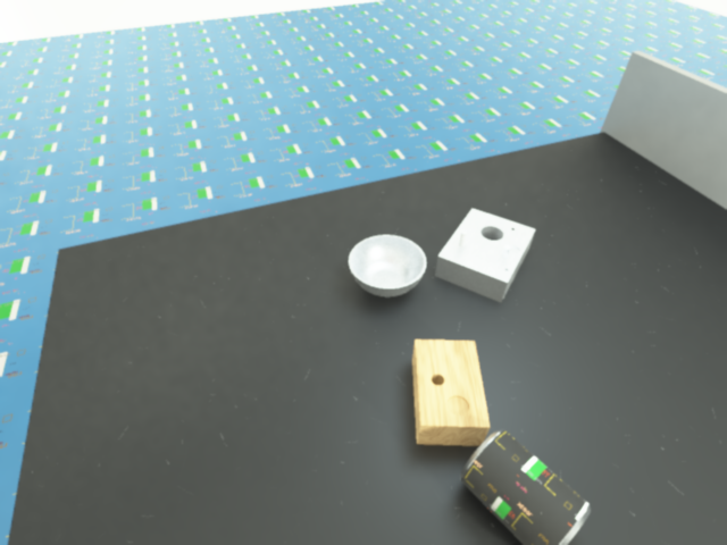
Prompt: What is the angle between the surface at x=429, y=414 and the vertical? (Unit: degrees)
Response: 90 degrees

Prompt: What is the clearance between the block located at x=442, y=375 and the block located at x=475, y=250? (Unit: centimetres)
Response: 13.0 centimetres

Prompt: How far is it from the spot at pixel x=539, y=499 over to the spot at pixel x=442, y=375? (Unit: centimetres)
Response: 16.9 centimetres

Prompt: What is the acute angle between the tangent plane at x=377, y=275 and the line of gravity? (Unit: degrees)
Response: 88 degrees

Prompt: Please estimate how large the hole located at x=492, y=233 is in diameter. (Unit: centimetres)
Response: 3.9 centimetres

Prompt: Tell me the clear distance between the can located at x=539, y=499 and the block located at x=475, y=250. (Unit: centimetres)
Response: 23.9 centimetres

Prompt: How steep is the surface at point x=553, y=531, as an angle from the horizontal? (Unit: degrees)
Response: 36 degrees

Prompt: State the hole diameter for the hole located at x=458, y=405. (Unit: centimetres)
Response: 2.6 centimetres

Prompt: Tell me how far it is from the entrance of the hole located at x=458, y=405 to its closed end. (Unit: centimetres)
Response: 0.3 centimetres

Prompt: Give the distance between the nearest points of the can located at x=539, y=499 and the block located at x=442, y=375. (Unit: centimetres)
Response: 0.9 centimetres

